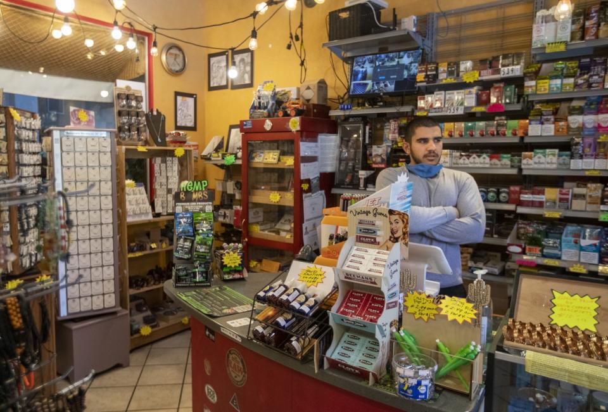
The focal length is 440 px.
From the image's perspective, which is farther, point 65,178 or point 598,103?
point 65,178

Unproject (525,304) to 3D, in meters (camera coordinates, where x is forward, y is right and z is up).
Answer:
(1.58, 0.79, -0.35)

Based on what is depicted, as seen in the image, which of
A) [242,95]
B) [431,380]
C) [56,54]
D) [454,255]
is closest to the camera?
[431,380]

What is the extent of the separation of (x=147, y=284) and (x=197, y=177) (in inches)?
68.9

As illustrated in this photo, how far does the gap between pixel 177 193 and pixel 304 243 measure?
1728 mm

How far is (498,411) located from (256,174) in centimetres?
366

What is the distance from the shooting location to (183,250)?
9.18 ft

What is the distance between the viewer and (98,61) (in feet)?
15.7

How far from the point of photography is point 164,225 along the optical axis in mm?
5137

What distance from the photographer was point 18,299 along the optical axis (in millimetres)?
1360

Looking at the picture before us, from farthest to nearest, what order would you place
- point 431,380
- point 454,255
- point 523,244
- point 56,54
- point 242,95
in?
point 242,95
point 56,54
point 523,244
point 454,255
point 431,380

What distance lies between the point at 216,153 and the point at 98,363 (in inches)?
100

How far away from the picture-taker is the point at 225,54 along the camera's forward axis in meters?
5.73

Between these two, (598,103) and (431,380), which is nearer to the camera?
(431,380)

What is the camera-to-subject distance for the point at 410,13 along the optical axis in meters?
4.21

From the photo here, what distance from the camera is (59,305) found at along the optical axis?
3.61 m

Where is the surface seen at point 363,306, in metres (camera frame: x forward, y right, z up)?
(1.54, 0.21, -0.35)

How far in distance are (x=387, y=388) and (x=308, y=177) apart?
2.98m

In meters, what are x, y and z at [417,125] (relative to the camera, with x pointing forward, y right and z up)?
(2.72, 0.70, 0.50)

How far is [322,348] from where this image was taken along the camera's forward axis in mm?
1663

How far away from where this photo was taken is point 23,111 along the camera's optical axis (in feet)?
11.1

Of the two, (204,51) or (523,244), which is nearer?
(523,244)

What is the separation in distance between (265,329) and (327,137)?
2906 mm
